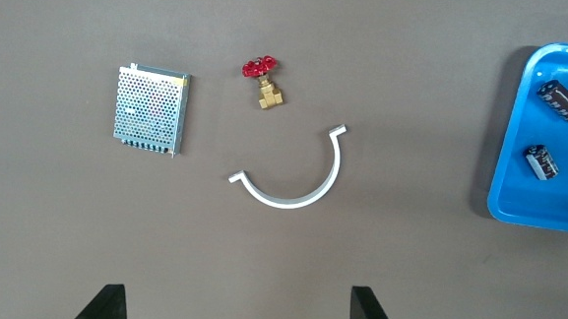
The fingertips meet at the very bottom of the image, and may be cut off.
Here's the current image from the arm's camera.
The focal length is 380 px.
Say whether the arm needs to shift left or right to align with the red-handled brass valve.
right
Which direction along the image's vertical axis must the gripper shift to point at the red-handled brass valve?
up
what is distance of the red-handled brass valve to the camera
Give it in inches.
22.6
